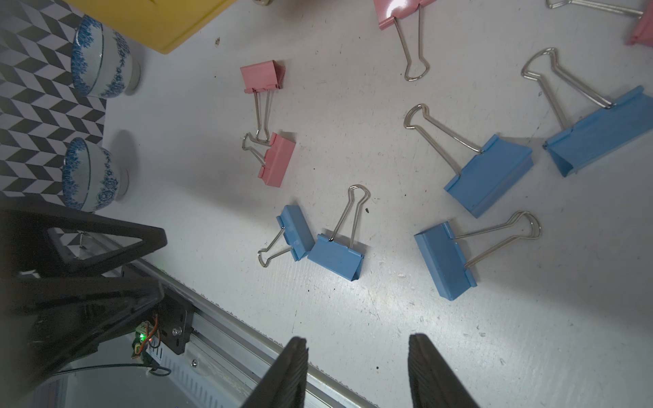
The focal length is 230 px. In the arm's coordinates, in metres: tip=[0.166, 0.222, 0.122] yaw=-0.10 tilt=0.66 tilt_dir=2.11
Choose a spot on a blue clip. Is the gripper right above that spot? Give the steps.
Blue clip: at (495, 169)
Going straight down, the gripper lands at: (399, 283)
Error right in the image ~ 0.067 m
Error up in the image ~ 0.082 m
Image right, in the arm's axes = (cos(yaw), sin(yaw)) = (cos(-0.10), sin(-0.10)) = (0.995, -0.100)
Image up, in the arm's axes = (-sin(yaw), cos(yaw)) = (0.100, 0.995)
Move = error right * image right + error up * image up = 0.067 * (0.995, -0.100) + 0.082 * (0.100, 0.995) = (0.075, 0.075) m
Target = tip + move = (0.166, 0.222) + (0.075, 0.075) = (0.241, 0.297) m
Distance to move = sqrt(0.075**2 + 0.075**2) = 0.106 m
Lined up (within 0.02 m)? 0.106 >= 0.02, so no
